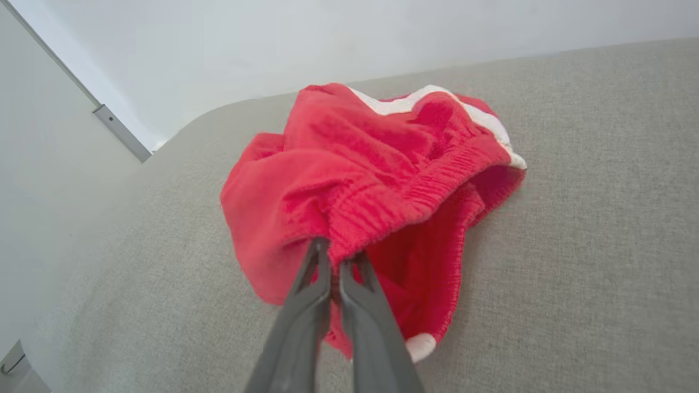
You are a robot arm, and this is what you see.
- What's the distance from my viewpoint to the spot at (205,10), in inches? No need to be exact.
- The spot at (205,10) sits about 25 in away.
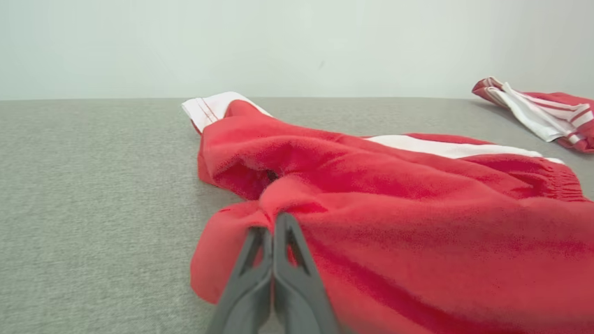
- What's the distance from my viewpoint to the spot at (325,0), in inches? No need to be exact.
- The spot at (325,0) sits about 21 in away.
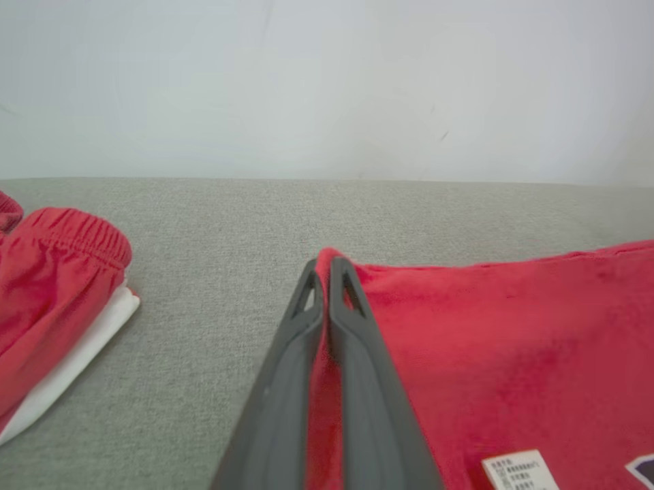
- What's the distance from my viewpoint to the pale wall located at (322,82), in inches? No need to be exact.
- The pale wall located at (322,82) sits about 16 in away.
